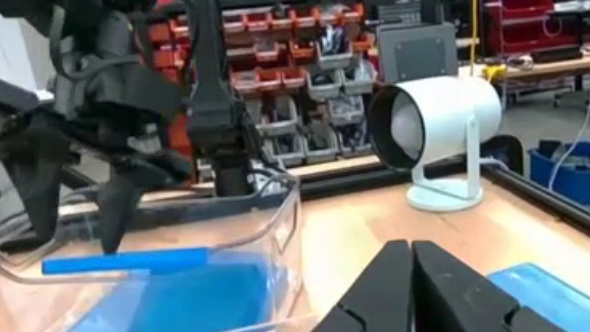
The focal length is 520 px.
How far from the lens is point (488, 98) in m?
0.63

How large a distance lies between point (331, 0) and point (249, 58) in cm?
42.5

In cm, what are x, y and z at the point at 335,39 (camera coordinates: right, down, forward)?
(18.0, -54.2, 222.5)

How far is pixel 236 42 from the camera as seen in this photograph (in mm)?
2204

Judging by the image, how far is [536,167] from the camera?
2574mm

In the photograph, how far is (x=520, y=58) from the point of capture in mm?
2440

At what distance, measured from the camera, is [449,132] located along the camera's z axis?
593 millimetres

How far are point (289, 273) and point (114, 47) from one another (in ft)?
0.81

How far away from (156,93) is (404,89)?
30.4 cm

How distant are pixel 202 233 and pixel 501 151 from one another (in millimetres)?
479

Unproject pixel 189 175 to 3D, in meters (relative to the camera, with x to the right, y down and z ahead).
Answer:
(-0.091, 0.008, 0.478)

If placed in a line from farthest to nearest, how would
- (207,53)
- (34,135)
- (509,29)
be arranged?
1. (509,29)
2. (207,53)
3. (34,135)

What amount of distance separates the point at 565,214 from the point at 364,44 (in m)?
1.83

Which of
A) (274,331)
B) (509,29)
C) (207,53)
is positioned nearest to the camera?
(274,331)

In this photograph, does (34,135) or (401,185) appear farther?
(401,185)

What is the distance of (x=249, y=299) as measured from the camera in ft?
1.37

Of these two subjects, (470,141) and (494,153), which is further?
(494,153)

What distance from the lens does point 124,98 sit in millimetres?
408

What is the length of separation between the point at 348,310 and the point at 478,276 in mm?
25

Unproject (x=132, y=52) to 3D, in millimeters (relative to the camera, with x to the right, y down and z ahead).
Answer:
(-139, -99, 471)

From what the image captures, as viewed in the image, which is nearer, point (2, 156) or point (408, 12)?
point (2, 156)

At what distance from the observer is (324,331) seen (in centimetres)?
6.7

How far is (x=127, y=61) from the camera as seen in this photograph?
411mm
